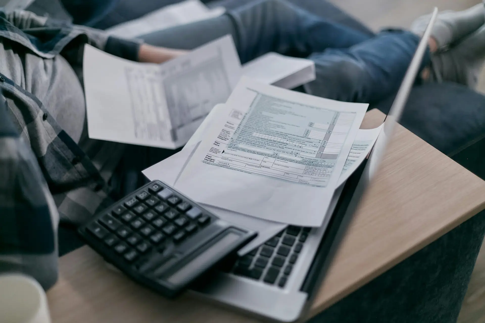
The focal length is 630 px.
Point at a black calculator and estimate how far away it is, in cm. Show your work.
Position in the image: (162, 237)
Edge pixels: (79, 230), (252, 239)
Span in the image = √((252 − 79)² + (239 − 230)²) = 173 px
Real span ≈ 21.5 cm
Distance = focal length × real span / span in the image = 630 × 21.5 / 173 = 78.3 cm
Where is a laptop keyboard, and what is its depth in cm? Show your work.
Position in the image: (273, 257)
Edge pixels: (242, 276), (310, 229)
Span in the image = √((310 − 242)² + (276 − 229)²) = 83 px
Real span ≈ 10.2 cm
Distance = focal length × real span / span in the image = 630 × 10.2 / 83 = 77.4 cm
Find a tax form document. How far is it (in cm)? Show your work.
Position in the image: (272, 154)
Edge pixels: (175, 185), (358, 127)
Span in the image = √((358 − 175)² + (185 − 127)²) = 192 px
Real span ≈ 27.8 cm
Distance = focal length × real span / span in the image = 630 × 27.8 / 192 = 91.2 cm
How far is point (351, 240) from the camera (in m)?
0.790
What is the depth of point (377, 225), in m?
0.805
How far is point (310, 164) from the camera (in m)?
0.885
